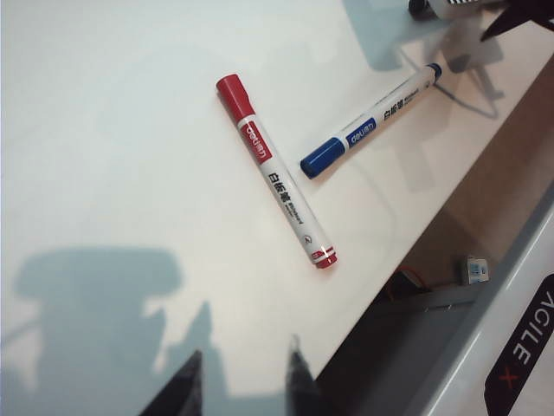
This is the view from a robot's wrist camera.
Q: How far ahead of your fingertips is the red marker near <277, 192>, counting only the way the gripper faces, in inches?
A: Approximately 7in.
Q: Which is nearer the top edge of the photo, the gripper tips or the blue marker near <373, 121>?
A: The blue marker near <373, 121> is closer to the top edge than the gripper tips.
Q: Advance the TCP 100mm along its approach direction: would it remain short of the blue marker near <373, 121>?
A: yes
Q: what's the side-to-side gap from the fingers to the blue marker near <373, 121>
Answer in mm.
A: 72mm right or so.
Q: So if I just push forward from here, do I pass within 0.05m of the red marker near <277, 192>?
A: yes
